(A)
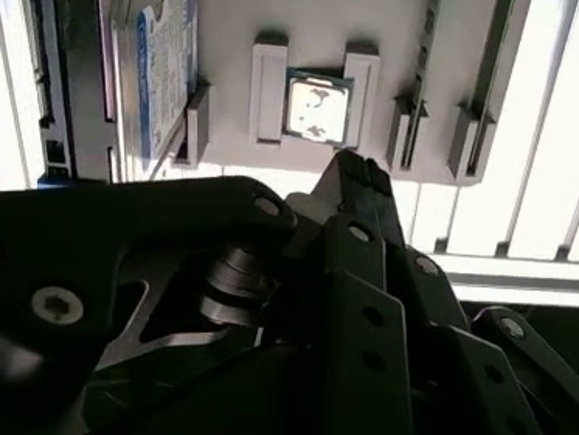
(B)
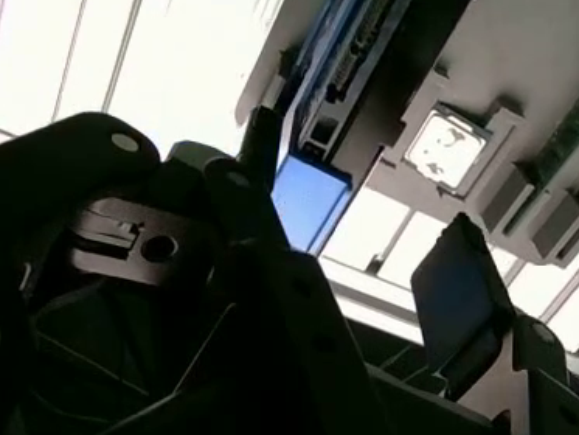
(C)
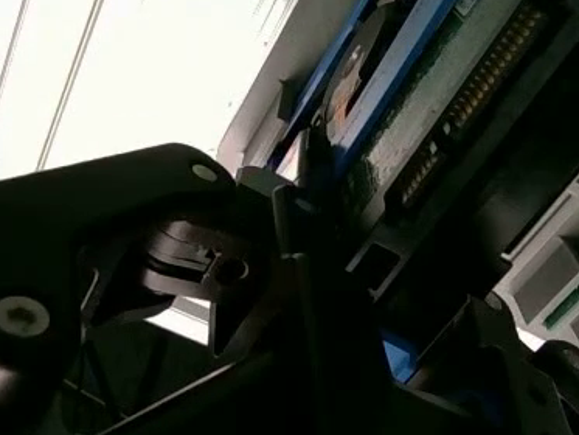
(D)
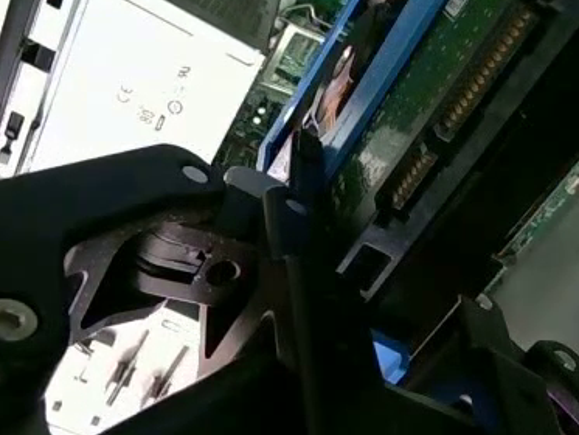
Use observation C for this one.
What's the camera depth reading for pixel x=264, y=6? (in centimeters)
23.3 centimeters
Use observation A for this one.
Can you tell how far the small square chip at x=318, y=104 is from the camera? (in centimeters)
33.1 centimeters
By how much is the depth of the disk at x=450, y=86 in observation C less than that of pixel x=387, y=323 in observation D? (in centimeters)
3.7 centimeters
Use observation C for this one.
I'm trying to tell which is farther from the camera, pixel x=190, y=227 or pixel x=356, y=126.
Pixel x=356, y=126
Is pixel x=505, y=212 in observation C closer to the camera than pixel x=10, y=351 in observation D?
Nope
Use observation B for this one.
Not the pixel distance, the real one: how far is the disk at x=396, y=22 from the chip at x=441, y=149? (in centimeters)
17.3 centimeters
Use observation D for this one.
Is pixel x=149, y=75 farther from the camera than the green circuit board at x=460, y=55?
Yep
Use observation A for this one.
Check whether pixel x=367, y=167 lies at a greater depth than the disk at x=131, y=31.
Nope
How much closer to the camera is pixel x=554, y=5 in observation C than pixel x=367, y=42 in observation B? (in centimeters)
8.0 centimeters
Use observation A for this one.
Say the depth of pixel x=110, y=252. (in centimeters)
8.6 centimeters
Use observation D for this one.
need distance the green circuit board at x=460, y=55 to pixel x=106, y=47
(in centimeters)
19.5 centimeters
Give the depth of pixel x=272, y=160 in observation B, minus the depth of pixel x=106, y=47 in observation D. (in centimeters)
-13.5 centimeters
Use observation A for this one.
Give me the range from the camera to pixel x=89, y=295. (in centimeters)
7.7 centimeters
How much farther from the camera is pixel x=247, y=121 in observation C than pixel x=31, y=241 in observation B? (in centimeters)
16.6 centimeters
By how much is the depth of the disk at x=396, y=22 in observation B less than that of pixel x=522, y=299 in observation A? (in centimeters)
25.2 centimeters
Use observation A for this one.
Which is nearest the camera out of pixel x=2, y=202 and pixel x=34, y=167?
Pixel x=2, y=202
